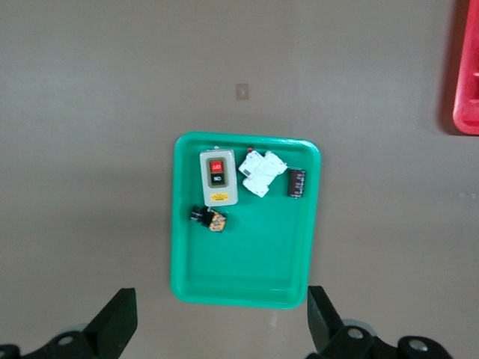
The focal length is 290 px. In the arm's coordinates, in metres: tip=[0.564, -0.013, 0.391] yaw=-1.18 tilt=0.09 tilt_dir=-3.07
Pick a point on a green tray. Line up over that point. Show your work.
Green tray: at (253, 265)
Going straight down, the gripper lands at: (242, 179)
Error right in the image: about 0.018 m
Error up in the image: about -0.176 m
Image right, in the arm's axes = (cos(yaw), sin(yaw)) = (cos(-1.18), sin(-1.18)) = (0.381, -0.925)
Image up, in the arm's axes = (-sin(yaw), cos(yaw)) = (0.925, 0.381)
Move = error right * image right + error up * image up = 0.018 * (0.381, -0.925) + (-0.176) * (0.925, 0.381) = (-0.156, -0.084) m
New position = tip + move = (0.564, -0.013) + (-0.156, -0.084) = (0.408, -0.097) m
Length of the move = sqrt((-0.156)^2 + (-0.084)^2) = 0.177 m
Lined up to begin with (within 0.02 m)? 0.177 >= 0.02, so no
